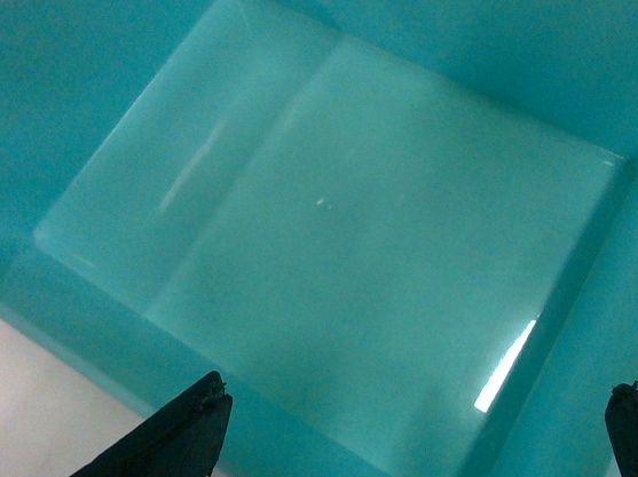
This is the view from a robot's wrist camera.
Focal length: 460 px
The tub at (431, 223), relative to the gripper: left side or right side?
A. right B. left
A
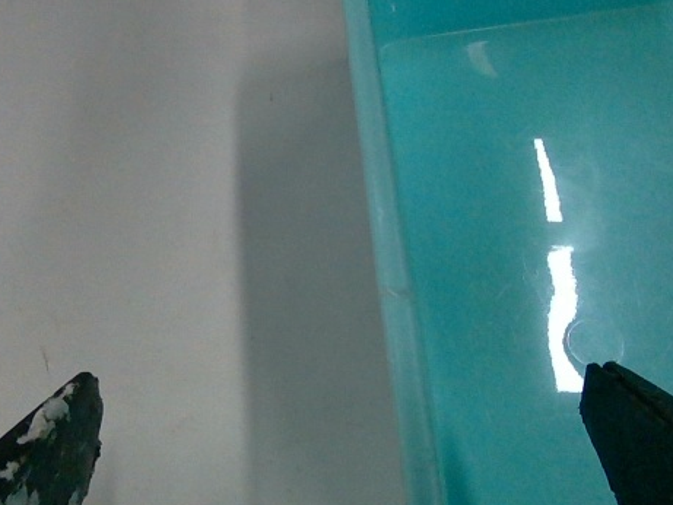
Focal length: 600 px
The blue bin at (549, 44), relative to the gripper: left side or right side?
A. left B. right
B
